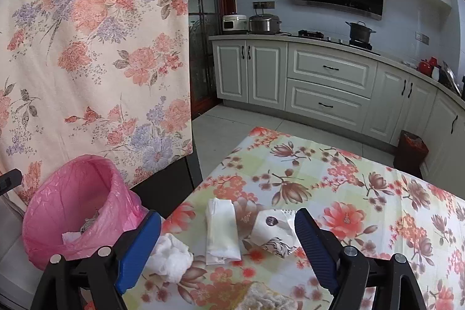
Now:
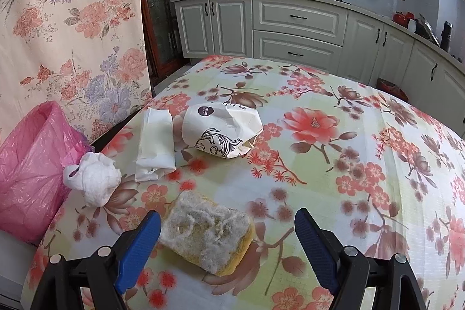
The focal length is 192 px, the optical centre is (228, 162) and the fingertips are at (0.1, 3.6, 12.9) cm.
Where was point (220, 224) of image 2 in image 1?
[278, 307]
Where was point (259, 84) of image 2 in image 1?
[304, 173]
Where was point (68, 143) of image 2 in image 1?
[128, 208]
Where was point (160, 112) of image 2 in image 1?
[224, 203]
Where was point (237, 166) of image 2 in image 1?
[286, 259]
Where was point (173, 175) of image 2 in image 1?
[237, 262]
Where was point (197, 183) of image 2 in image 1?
[256, 270]
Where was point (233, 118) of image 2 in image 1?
[291, 229]
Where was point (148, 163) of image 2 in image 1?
[220, 254]
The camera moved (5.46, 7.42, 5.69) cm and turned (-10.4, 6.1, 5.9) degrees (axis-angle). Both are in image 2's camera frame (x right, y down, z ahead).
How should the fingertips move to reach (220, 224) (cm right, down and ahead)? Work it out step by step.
Match in image 1: (278, 307)
Lens distortion: too large to triangulate
Depth by eye ≈ 12.8 cm
Right of the camera = (x - centre x) × depth / focal length = (220 - 228) × 12.8 / 192 = -0.5 cm
Down from the camera = (y - centre y) × depth / focal length = (224 - 162) × 12.8 / 192 = 4.1 cm
From the fingertips = (right, down, depth) - fingertips = (-0.5, 4.1, 12.8) - (0.1, 3.6, 12.9) = (-0.6, 0.5, -0.1) cm
Is that point where the fingertips would close? yes
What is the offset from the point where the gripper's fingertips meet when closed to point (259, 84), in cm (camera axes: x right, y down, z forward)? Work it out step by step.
Match in image 1: (304, 173)
Lens distortion: too large to triangulate
Depth by eye ≈ 29.9 cm
Right of the camera ≈ 5.2 cm
Down from the camera ≈ -13.0 cm
From the fingertips = (right, down, depth) - fingertips = (5.2, -13.0, 29.9) - (0.1, 3.6, 12.9) = (5.1, -16.6, 17.0) cm
Is that point where the fingertips would close? no
